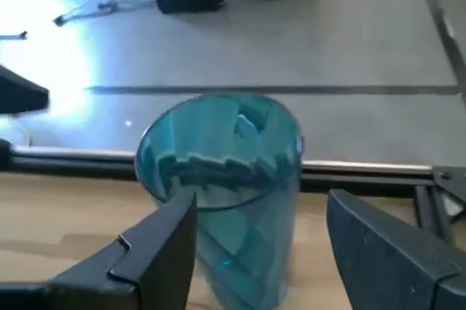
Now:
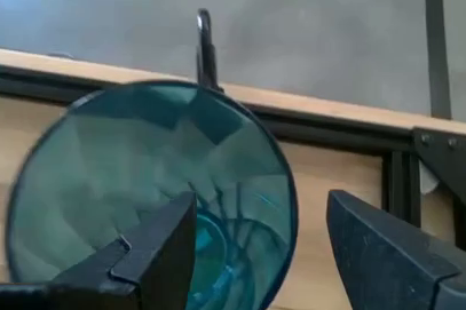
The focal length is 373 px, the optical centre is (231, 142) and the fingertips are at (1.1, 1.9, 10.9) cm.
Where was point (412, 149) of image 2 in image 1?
[434, 183]
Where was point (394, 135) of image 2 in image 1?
[417, 175]
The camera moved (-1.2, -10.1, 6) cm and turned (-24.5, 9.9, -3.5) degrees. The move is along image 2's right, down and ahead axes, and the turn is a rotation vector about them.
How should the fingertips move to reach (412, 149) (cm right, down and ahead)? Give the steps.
Match in image 1: (434, 183)
Lens distortion: small
With the camera's turn undone = (434, 183) rotated by (24.5, -9.9, 3.5) degrees = (364, 32)
Shift in y = 32 − 149 = -117 px
Pixels from centre = 32 − 142 = -110 px
Depth = (focal length × move down − pixels from centre × move ahead) / shift = (373 × (-10.1) − (-110) × 6) / (-117) = (-3767.3 − (-660)) / (-117) = -3107.3 / (-117) = 26.6 cm
Right of the camera = (x − centre x) × depth / focal length = (412 − 231) × 26.6 / 373 = 12.9 cm
Down from the camera = (y − centre y) × depth / focal length = (149 − 142) × 26.6 / 373 = 0.5 cm
From the fingertips = (right, down, depth) − fingertips = (12.9, 0.5, 26.6) − (1.1, 1.9, 10.9) = (11.8, -1.4, 15.7) cm
Is that point where the fingertips would close? no
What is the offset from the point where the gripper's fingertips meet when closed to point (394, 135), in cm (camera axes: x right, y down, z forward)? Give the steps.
Match in image 1: (417, 175)
Lens distortion: small
With the camera's turn undone = (417, 175) rotated by (24.5, -9.9, 3.5) degrees = (351, 23)
Shift in y = 23 − 135 = -112 px
Pixels from centre = 23 − 142 = -119 px
Depth = (focal length × move down − pixels from centre × move ahead) / shift = (373 × (-10.1) − (-119) × 6) / (-112) = (-3767.3 − (-714)) / (-112) = -3053.3 / (-112) = 27.3 cm
Right of the camera = (x − centre x) × depth / focal length = (394 − 231) × 27.3 / 373 = 11.9 cm
Down from the camera = (y − centre y) × depth / focal length = (135 − 142) × 27.3 / 373 = -0.5 cm
From the fingertips = (right, down, depth) − fingertips = (11.9, -0.5, 27.3) − (1.1, 1.9, 10.9) = (10.8, -2.4, 16.4) cm
Is that point where the fingertips would close? no
